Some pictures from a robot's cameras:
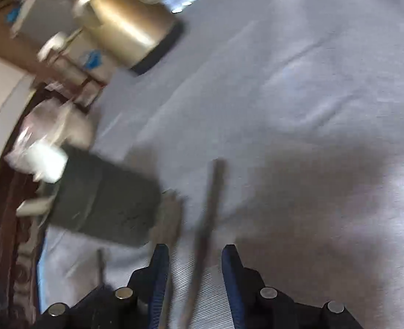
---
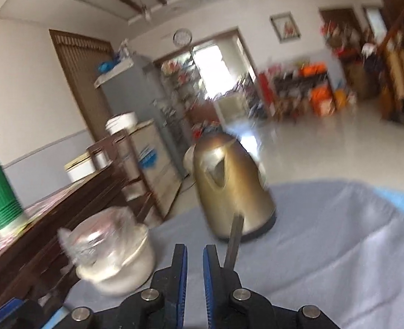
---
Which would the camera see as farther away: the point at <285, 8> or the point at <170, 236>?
the point at <285, 8>

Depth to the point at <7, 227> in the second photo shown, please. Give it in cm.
48.0 cm

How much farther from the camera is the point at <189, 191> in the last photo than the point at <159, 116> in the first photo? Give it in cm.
235.3 cm

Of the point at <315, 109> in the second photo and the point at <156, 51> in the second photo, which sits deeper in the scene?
the point at <156, 51> in the second photo

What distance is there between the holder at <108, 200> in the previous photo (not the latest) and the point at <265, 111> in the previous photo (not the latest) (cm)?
13.9 cm

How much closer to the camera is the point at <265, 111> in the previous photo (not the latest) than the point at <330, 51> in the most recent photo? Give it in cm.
344.7 cm

